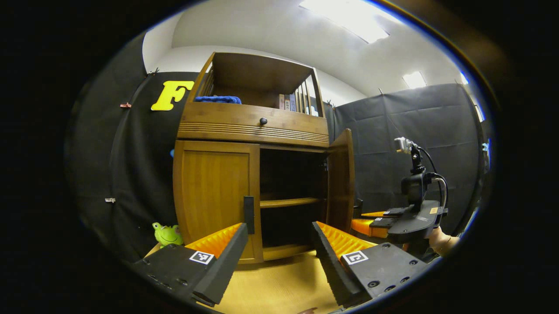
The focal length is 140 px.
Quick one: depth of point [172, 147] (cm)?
about 72 cm

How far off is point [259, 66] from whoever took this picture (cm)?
about 68 cm

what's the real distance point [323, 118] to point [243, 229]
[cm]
about 59 cm

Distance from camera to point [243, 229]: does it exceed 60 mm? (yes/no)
yes

